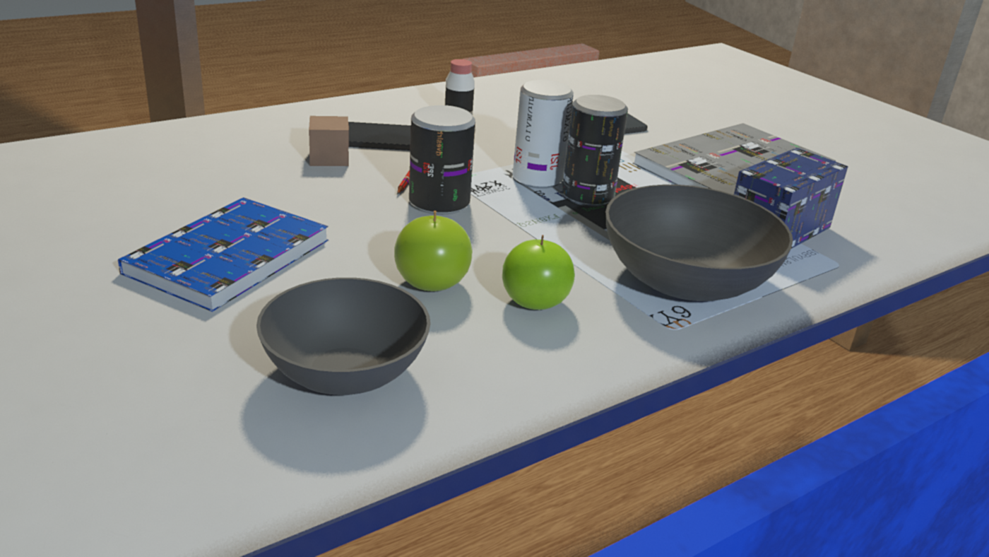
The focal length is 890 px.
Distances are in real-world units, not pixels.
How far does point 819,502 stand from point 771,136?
3.318ft

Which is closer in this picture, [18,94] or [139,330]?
[139,330]

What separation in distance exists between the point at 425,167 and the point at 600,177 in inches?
8.35

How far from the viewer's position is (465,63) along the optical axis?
1.274 metres

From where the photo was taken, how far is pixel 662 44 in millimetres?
5073

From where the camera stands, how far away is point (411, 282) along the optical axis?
876mm

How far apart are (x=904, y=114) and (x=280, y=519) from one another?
128.7cm

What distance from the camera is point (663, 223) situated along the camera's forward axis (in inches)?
39.55

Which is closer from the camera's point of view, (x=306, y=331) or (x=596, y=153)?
(x=306, y=331)

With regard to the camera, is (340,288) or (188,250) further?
(188,250)

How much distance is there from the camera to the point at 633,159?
4.053 ft

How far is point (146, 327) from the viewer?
0.807m

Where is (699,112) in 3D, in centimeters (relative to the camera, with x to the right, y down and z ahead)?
(32.8, -26.6, 143.1)

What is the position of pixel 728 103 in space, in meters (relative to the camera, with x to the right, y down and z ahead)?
(0.388, -0.289, 1.479)

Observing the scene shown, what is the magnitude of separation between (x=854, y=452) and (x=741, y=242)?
0.608 meters

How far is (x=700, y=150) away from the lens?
1.237m

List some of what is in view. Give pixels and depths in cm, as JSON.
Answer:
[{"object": "box", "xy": [795, 190], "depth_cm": 97.5}]

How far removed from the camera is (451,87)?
1276 millimetres
